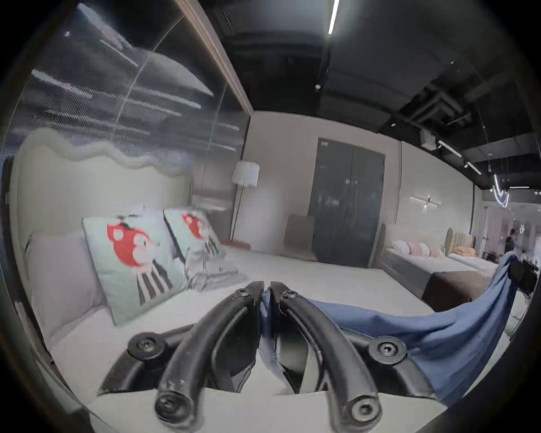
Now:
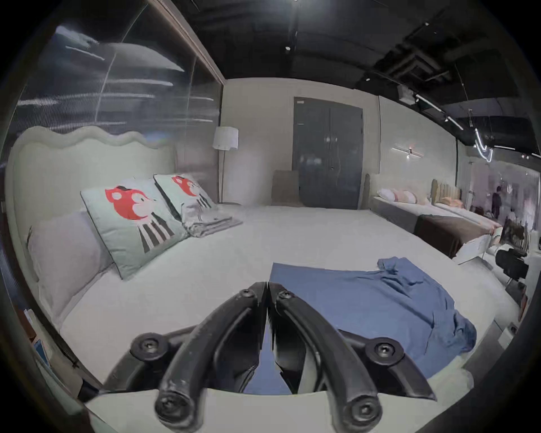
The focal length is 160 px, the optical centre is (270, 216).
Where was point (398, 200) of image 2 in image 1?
[412, 253]
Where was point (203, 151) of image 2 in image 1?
[221, 183]
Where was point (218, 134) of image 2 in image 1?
[238, 168]
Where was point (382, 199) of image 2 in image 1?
[396, 251]
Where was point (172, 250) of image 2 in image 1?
[169, 302]
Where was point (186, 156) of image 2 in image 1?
[202, 187]
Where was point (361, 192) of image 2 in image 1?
[375, 243]
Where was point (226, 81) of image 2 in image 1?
[253, 113]
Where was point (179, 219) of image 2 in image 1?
[183, 263]
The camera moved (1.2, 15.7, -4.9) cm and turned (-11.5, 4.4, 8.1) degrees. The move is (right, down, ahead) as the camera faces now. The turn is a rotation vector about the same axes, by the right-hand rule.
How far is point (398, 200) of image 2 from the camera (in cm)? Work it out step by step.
In image 1: (412, 253)
Lens distortion: too large to triangulate
Estimated depth ≈ 231.9 cm
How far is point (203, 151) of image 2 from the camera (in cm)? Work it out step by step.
In image 1: (221, 183)
Lens distortion: too large to triangulate
Estimated depth ≈ 212.7 cm
